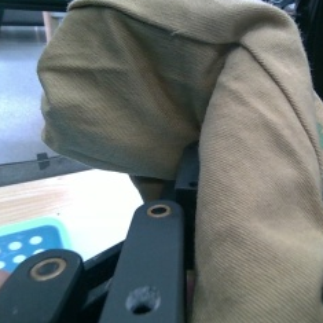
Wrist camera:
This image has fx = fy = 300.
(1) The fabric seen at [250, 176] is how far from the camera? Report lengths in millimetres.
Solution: Looks like 67 millimetres.
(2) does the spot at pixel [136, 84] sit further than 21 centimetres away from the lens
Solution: Nope.
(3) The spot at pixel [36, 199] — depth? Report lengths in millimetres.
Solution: Close to 444 millimetres.
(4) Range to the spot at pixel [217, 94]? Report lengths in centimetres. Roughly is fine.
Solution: Its depth is about 8 centimetres.
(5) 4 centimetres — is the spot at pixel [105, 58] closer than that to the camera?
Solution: Nope.
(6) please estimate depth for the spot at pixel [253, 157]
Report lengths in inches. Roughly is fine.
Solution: About 3 inches from the camera.
